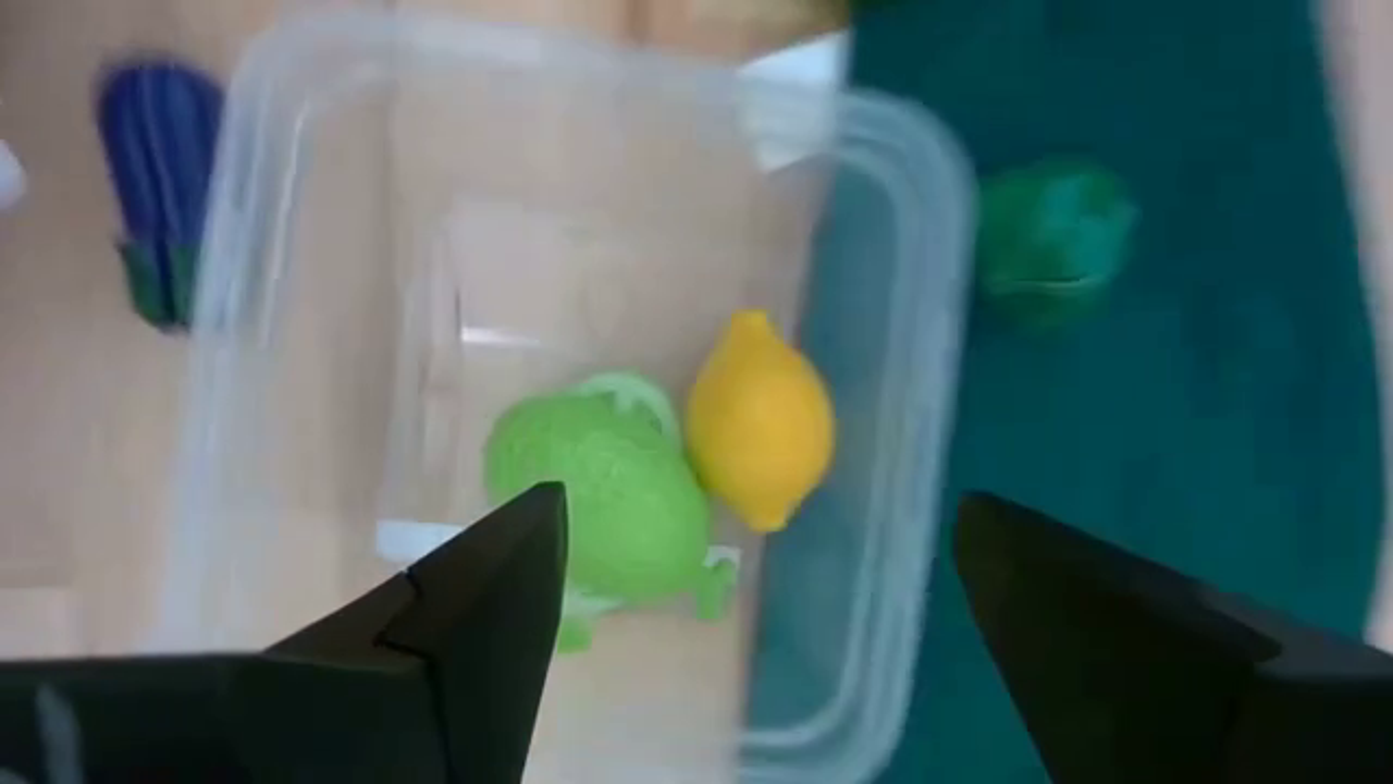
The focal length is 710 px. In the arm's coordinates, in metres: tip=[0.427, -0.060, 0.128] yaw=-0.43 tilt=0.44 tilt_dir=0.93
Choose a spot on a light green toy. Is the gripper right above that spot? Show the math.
Light green toy: pixel (599, 512)
Spot straight below the gripper: (697, 485)
Gap right in the image ≈ -0.026 m
Gap up in the image ≈ -0.006 m
Image right, in the arm's axes = (cos(yaw), sin(yaw)) = (cos(-0.43), sin(-0.43)) = (0.909, -0.417)
Image up, in the arm's axes = (-sin(yaw), cos(yaw)) = (0.417, 0.909)
Move = gap right × image right + gap up × image up = -0.026 × (0.909, -0.417) + (-0.006) × (0.417, 0.909) = (-0.026, 0.005) m
Target = tip + move = (0.427, -0.060) + (-0.026, 0.005) = (0.401, -0.055) m
Length of the move = √((-0.026)² + 0.005²) = 0.026 m
Lined up (within 0.02 m)? 0.026 ≥ 0.02, so no
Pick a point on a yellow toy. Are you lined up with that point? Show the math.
Yellow toy: pixel (760, 421)
Spot straight below the gripper: (697, 485)
Gap right in the image ≈ 0.017 m
Gap up in the image ≈ 0.018 m
Image right, in the arm's axes = (cos(yaw), sin(yaw)) = (cos(-0.43), sin(-0.43)) = (0.909, -0.417)
Image up, in the arm's axes = (-sin(yaw), cos(yaw)) = (0.417, 0.909)
Move = gap right × image right + gap up × image up = 0.017 × (0.909, -0.417) + 0.018 × (0.417, 0.909) = (0.023, 0.009) m
Target = tip + move = (0.427, -0.060) + (0.023, 0.009) = (0.450, -0.051) m
Length of the move = √(0.023² + 0.009²) = 0.025 m
Lined up (within 0.02 m)? 0.025 ≥ 0.02, so no
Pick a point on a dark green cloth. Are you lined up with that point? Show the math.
Dark green cloth: pixel (1132, 436)
Spot straight below the gripper: (697, 485)
Gap right in the image ≈ 0.156 m
Gap up in the image ≈ 0.014 m
Image right, in the arm's axes = (cos(yaw), sin(yaw)) = (cos(-0.43), sin(-0.43)) = (0.909, -0.417)
Image up, in the arm's axes = (-sin(yaw), cos(yaw)) = (0.417, 0.909)
Move = gap right × image right + gap up × image up = 0.156 × (0.909, -0.417) + 0.014 × (0.417, 0.909) = (0.148, -0.052) m
Target = tip + move = (0.427, -0.060) + (0.148, -0.052) = (0.575, -0.112) m
Length of the move = √(0.148² + (-0.052)²) = 0.157 m
Lined up (within 0.02 m)? 0.157 ≥ 0.02, so no
